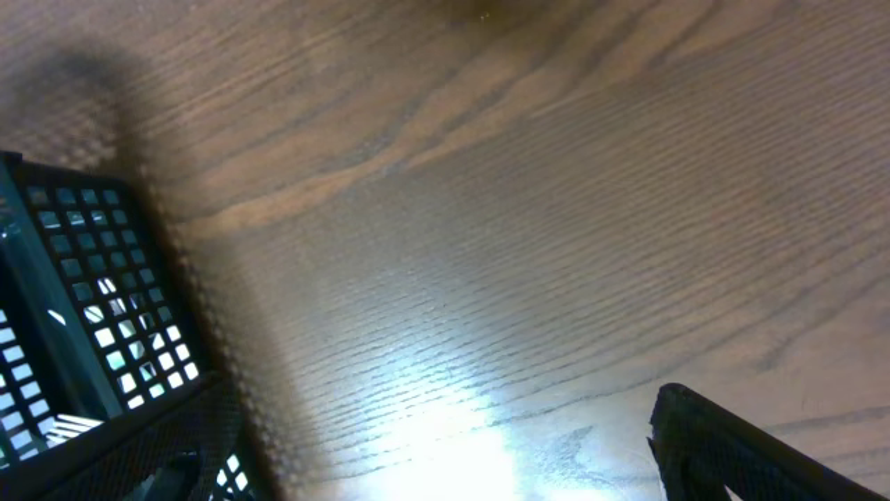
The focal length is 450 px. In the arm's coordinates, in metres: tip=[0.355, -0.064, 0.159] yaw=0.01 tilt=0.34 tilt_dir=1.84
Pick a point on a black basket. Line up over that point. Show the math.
Black basket: pixel (103, 350)
Spot straight below the gripper: (468, 280)
Offset right in the image ~ -0.167 m
Offset up in the image ~ -0.025 m
Image right, in the arm's axes = (cos(yaw), sin(yaw)) = (cos(0.01), sin(0.01)) = (1.000, 0.010)
Image up, in the arm's axes = (-sin(yaw), cos(yaw)) = (-0.010, 1.000)
Move = offset right * image right + offset up * image up = -0.167 * (1.000, 0.010) + (-0.025) * (-0.010, 1.000) = (-0.167, -0.027) m
New position = tip + move = (0.355, -0.064) + (-0.167, -0.027) = (0.188, -0.091) m
Distance to move = sqrt((-0.167)**2 + (-0.027)**2) = 0.169 m
Lined up already (within 0.02 m)? 0.169 >= 0.02, so no
